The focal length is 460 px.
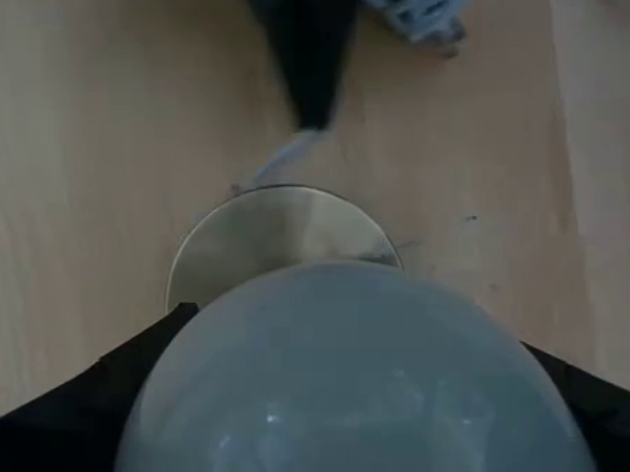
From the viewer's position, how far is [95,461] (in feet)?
0.165

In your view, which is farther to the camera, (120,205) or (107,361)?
(120,205)

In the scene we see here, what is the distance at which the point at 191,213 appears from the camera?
7.40 inches

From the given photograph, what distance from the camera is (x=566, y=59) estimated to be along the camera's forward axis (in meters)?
0.209

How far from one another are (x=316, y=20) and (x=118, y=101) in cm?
9.3

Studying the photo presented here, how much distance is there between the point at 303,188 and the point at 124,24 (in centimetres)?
10.2

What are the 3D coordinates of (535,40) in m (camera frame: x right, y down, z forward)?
(0.094, -0.084, 0.207)

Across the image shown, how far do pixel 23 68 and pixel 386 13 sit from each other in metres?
0.153

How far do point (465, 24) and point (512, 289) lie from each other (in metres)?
0.115

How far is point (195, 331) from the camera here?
0.228 ft

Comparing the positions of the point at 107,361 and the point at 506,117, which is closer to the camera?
the point at 107,361

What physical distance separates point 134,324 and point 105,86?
0.101m

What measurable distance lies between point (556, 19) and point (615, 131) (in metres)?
0.054

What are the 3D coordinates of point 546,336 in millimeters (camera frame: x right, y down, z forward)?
(99, 43, 206)

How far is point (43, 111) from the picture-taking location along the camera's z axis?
0.184 meters

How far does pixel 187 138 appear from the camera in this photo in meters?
0.189

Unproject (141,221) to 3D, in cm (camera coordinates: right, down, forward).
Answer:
(-7.3, -0.6, 18.7)

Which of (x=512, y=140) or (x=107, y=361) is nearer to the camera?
(x=107, y=361)

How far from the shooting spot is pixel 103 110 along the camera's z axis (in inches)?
7.34

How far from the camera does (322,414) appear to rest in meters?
0.057

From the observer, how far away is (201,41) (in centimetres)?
18.8
